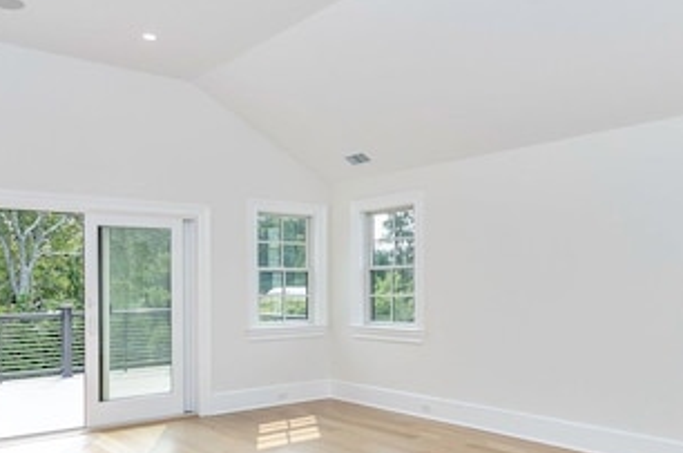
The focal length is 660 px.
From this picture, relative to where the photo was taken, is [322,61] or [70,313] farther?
[70,313]

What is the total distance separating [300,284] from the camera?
24.2ft

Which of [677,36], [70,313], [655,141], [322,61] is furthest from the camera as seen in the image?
[70,313]

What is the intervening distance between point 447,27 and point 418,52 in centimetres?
40

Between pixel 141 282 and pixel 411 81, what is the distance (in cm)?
316

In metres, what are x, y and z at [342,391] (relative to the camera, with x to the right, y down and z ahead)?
(0.02, 1.86, 7.19)

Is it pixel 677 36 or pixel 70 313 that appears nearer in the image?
pixel 677 36

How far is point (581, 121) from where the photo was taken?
496cm

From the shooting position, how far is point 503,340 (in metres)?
5.57

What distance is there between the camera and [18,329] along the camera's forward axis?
9.32 meters

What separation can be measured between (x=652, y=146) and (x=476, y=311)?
2.04m

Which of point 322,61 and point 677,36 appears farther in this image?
point 322,61

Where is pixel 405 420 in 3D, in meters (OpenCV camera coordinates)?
(0.61, 1.85, 6.05)

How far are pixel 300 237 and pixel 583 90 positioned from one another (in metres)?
3.71

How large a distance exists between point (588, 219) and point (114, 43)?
4026 millimetres

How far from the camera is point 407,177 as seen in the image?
658 cm

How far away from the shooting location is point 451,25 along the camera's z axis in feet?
14.9

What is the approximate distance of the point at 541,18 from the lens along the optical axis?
4.18 m

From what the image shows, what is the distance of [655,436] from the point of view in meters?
4.46

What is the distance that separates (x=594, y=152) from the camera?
5.01 m

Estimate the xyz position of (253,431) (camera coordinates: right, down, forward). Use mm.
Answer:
(-769, 1826, 5705)

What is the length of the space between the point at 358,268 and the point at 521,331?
7.39 ft

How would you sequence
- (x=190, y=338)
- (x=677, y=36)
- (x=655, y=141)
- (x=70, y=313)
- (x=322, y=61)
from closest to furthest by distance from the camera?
(x=677, y=36) < (x=655, y=141) < (x=322, y=61) < (x=190, y=338) < (x=70, y=313)
